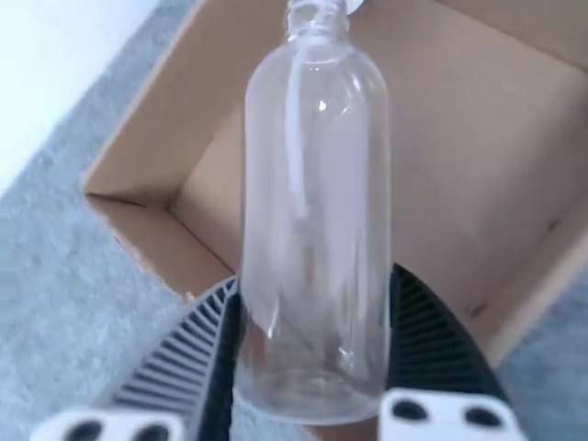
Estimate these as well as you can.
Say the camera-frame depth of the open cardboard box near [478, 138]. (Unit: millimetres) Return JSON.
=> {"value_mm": 176}
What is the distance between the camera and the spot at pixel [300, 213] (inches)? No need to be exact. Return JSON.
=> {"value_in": 5}
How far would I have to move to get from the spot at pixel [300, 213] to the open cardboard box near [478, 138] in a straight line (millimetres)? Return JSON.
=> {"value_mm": 102}
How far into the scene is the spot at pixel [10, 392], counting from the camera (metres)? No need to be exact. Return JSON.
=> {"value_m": 0.28}
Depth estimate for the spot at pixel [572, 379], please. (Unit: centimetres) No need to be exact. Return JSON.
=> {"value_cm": 15}
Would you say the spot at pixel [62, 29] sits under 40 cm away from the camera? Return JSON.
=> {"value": true}
